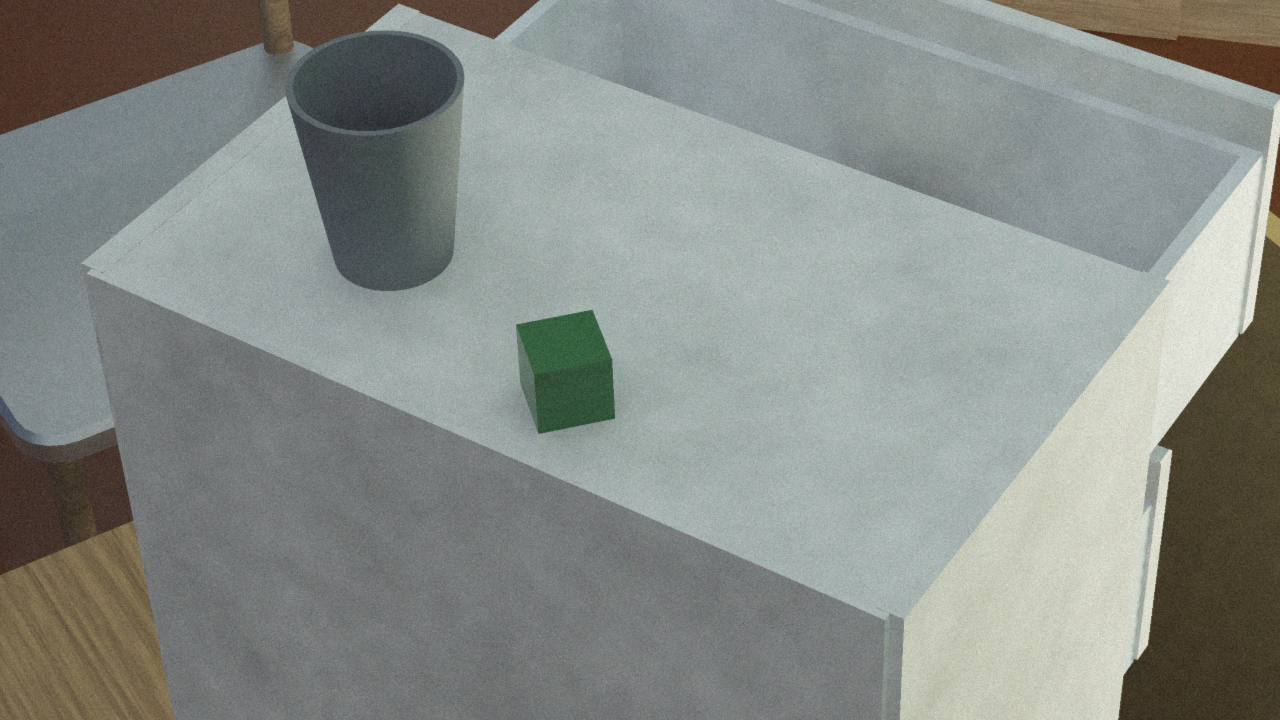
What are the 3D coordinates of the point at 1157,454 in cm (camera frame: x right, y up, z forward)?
(24.5, -4.5, 135.7)

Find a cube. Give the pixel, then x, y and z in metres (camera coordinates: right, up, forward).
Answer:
(565, 371), at (-0.029, -0.004, 1.118)

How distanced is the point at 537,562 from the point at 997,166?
378 mm

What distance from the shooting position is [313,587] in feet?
4.150

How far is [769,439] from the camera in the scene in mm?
1130

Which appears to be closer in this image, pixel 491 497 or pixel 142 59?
pixel 491 497

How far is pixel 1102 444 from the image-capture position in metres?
1.193

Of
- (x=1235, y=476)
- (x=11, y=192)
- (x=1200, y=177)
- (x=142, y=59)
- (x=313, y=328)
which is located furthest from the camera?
(x=142, y=59)

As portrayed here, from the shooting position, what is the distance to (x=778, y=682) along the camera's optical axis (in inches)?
43.85

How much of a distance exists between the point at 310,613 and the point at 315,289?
160 millimetres

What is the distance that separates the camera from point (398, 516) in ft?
3.920

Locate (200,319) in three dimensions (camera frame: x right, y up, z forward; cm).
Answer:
(-18.3, 1.7, 119.5)

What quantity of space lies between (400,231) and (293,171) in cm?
10.9

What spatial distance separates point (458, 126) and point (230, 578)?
0.260 meters

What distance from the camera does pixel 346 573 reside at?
1.243 meters

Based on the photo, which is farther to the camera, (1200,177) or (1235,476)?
(1235,476)

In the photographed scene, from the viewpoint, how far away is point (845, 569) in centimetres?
107.5

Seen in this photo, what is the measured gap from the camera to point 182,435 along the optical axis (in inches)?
49.32
